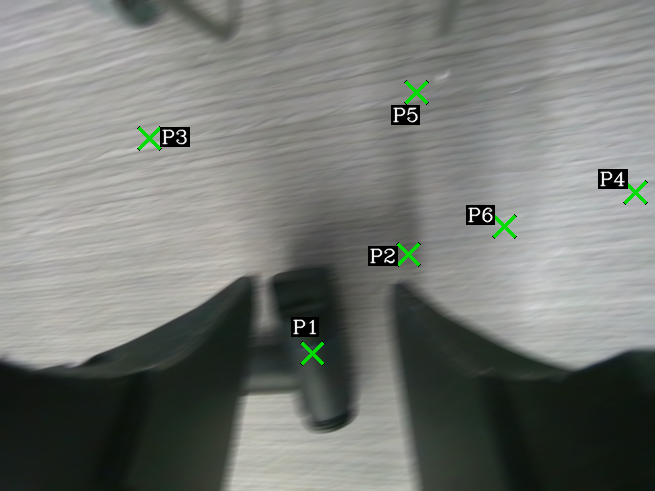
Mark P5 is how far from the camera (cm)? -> 14.6
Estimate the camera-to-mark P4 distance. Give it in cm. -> 13.9
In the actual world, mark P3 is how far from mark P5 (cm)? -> 11.0
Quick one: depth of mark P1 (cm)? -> 14.5
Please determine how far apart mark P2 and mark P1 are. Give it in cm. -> 5.3
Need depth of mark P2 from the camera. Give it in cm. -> 15.8
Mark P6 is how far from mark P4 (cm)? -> 4.5
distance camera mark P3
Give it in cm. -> 16.8
